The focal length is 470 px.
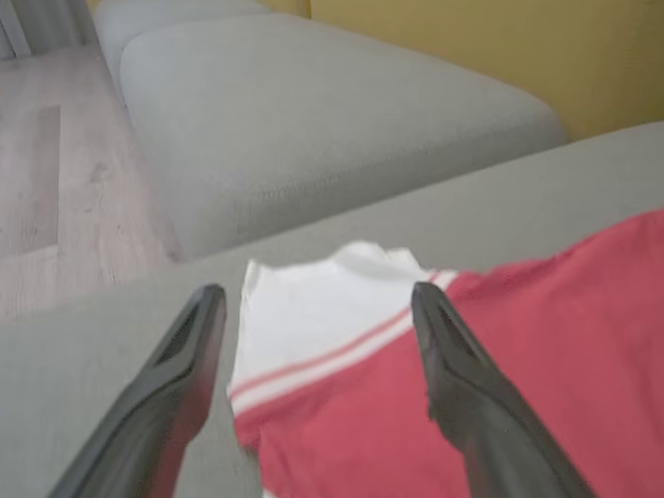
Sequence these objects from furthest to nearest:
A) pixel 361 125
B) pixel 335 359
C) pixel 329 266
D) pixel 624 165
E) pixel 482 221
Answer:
pixel 361 125, pixel 624 165, pixel 482 221, pixel 329 266, pixel 335 359

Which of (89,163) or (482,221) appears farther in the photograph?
(89,163)

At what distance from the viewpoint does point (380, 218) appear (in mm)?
407

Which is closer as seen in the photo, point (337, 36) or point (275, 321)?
point (275, 321)

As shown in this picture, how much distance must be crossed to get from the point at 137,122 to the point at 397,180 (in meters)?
0.707

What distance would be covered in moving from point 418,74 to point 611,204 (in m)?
0.480

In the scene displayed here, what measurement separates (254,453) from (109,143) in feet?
5.288

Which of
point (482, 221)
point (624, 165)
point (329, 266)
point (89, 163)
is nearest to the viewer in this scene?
point (329, 266)

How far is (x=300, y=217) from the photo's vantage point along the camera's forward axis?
1.791ft

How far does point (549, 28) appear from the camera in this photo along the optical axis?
74.0 centimetres

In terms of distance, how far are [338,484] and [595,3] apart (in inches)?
29.45

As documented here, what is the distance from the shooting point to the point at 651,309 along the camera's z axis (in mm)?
277

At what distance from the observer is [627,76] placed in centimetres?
67.9

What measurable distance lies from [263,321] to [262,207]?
271 mm

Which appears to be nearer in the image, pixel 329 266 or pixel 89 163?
pixel 329 266

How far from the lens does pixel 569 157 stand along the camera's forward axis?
49.3cm

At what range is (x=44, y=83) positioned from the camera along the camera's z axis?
230.4cm

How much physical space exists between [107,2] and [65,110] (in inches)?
23.33

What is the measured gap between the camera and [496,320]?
27.3cm

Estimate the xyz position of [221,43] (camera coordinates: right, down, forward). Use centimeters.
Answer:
(-24.8, -46.0, 105.4)

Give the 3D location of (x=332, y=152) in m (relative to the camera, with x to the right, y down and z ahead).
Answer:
(0.000, -0.118, 0.584)

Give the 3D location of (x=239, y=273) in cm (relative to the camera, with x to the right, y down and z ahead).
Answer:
(-6.9, 1.8, 35.2)

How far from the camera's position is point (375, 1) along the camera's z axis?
1157 millimetres
